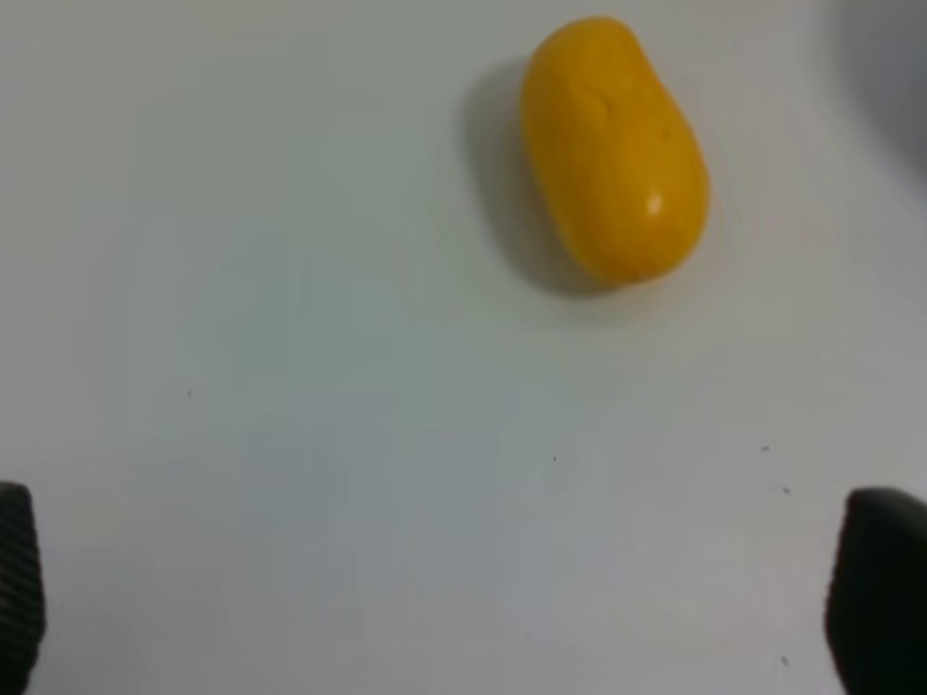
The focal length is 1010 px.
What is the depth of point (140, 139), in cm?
42.3
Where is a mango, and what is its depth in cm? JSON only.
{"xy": [614, 152], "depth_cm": 35.9}
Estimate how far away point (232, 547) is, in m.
0.34
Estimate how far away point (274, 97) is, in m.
0.44
